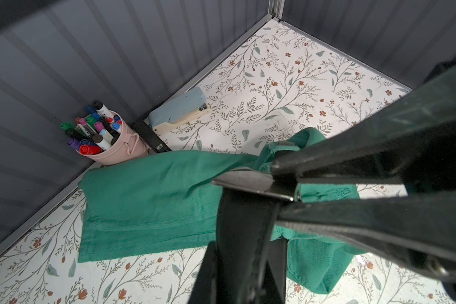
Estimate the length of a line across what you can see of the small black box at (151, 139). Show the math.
Physical size ≈ 9.7 cm
Edges: (135, 121), (163, 152)
Size in the image = √((163 − 135)² + (152 − 121)²) = 42 px
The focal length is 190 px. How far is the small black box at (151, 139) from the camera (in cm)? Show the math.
Distance = focal length × physical size ÷ size in the image = 190 × 9.7 ÷ 42 = 43.9 cm
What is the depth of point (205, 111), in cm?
50.3
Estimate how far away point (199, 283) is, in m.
0.068
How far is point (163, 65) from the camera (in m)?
0.483
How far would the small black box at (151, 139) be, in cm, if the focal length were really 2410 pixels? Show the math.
Distance = focal length × physical size ÷ size in the image = 2410 × 9.7 ÷ 42 = 556.6 cm
